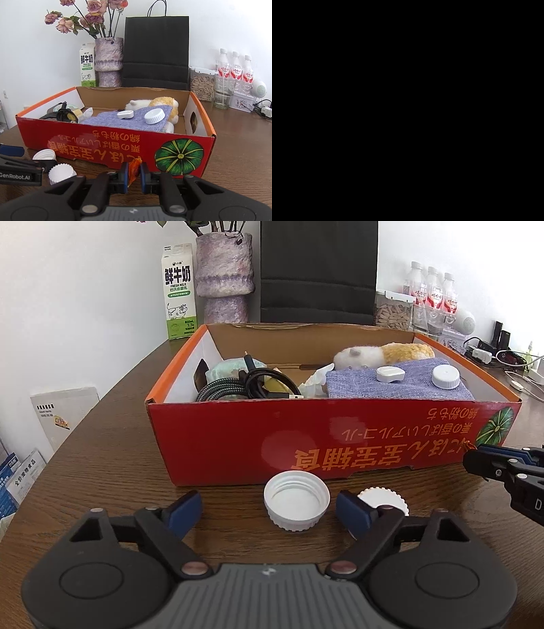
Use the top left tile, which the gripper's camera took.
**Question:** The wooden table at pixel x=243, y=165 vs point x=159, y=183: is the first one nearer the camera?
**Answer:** No.

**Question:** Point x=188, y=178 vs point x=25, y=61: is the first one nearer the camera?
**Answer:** Yes.

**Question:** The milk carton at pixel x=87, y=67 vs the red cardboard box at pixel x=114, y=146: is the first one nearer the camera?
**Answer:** No.

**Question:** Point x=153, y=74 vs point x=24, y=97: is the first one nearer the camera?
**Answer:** Yes.

